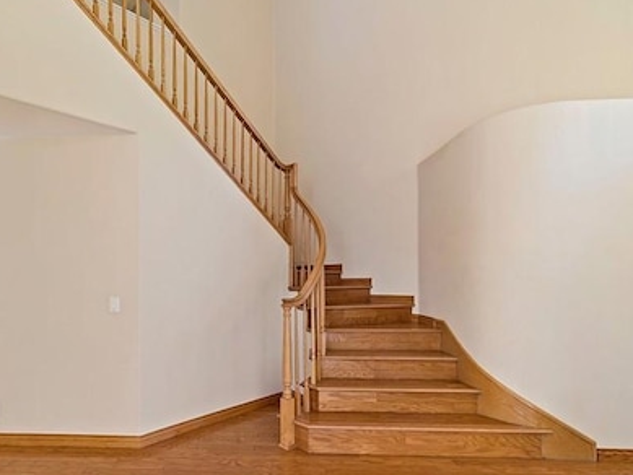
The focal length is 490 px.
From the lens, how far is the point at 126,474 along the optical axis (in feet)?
9.50

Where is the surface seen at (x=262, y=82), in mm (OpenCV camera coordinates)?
(-715, -1949, 6386)

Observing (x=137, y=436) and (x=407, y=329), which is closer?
(x=137, y=436)

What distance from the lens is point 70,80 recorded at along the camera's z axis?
3.04m

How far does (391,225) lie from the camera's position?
5319mm

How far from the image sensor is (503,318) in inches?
151

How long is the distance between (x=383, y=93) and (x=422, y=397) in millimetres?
3225

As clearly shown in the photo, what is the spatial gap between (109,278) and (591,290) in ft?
11.0

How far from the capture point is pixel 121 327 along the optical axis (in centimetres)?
343

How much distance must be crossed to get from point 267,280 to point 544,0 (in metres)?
3.39

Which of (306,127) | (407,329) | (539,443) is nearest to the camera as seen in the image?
(539,443)

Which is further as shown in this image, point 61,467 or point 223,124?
point 223,124

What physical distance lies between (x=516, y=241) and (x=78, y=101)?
10.4ft

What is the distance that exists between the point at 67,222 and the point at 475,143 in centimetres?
320

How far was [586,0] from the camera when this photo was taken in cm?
459

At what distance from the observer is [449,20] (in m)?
5.18

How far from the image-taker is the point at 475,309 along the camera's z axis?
4.05 m

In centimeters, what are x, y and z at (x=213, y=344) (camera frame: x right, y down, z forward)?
(-89, 92, 411)

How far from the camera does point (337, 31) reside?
5.91 m

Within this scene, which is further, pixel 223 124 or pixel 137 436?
pixel 223 124

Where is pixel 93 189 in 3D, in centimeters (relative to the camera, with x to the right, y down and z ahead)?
(-165, -36, 348)

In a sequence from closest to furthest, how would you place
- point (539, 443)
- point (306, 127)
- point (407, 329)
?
1. point (539, 443)
2. point (407, 329)
3. point (306, 127)

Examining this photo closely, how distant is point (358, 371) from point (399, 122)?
268 cm
